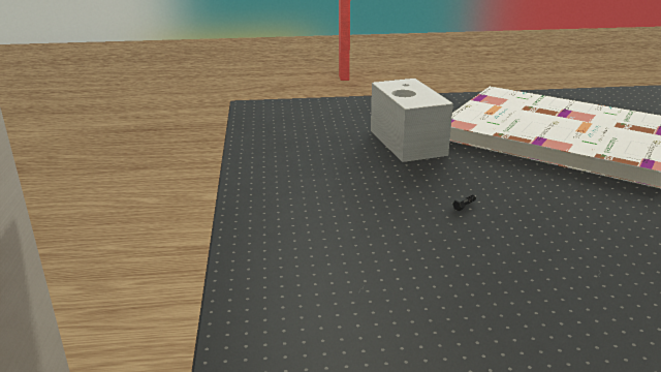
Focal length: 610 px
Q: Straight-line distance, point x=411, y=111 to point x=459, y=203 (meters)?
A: Roughly 0.123 m.
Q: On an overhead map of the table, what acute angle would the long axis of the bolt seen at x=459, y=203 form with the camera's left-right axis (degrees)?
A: Roughly 39°.
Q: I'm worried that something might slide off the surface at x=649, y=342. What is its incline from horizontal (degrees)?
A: Roughly 0°.
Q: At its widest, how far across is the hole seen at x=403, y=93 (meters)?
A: Roughly 0.027 m.
